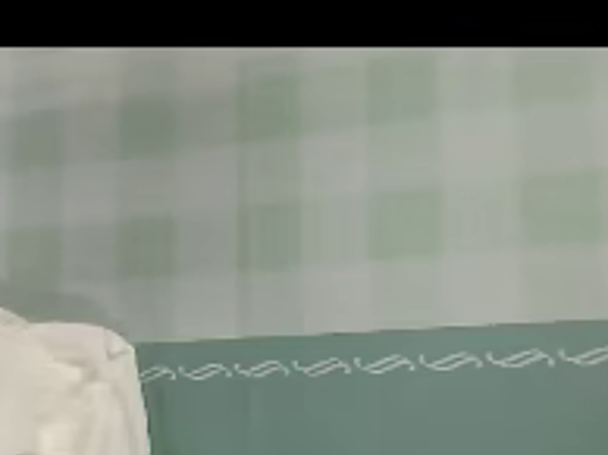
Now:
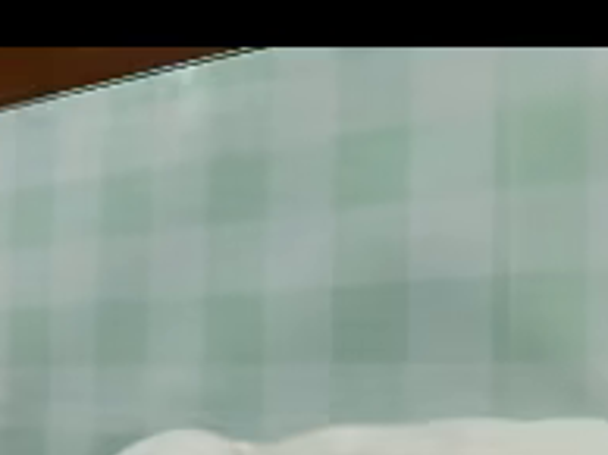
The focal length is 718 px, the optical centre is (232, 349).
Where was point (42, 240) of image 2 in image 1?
out of view
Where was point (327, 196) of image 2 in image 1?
out of view
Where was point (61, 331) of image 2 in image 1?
out of view
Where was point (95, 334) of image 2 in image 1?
out of view
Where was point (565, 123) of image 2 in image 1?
out of view
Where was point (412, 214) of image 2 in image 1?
out of view
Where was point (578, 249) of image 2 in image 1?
out of view
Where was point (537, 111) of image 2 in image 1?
out of view
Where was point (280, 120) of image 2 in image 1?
out of view
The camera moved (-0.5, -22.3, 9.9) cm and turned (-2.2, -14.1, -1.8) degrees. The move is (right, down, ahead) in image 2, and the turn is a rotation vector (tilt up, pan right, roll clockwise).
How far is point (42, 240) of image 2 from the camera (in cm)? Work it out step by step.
Match in image 1: out of view, so can't triangulate
Estimated depth ≈ 49.0 cm
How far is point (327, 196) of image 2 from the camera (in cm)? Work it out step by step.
Match in image 1: out of view, so can't triangulate
Estimated depth ≈ 38.6 cm
